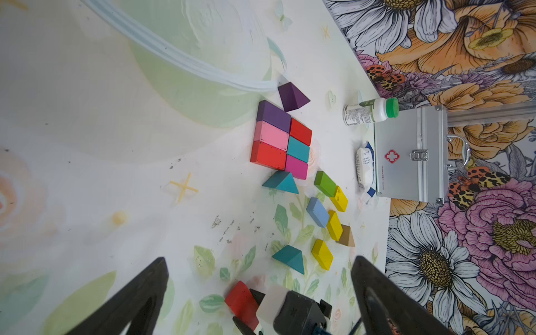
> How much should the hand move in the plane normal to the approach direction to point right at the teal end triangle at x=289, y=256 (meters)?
Right by 0.043 meters, down by 0.172 meters.
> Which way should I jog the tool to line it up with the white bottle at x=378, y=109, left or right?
Right.
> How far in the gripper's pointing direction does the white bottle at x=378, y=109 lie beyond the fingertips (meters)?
0.353 meters.
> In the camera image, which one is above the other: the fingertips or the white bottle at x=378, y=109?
The white bottle at x=378, y=109.
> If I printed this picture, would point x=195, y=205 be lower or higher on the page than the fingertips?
Higher.
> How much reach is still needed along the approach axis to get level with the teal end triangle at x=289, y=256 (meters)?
0.141 meters.
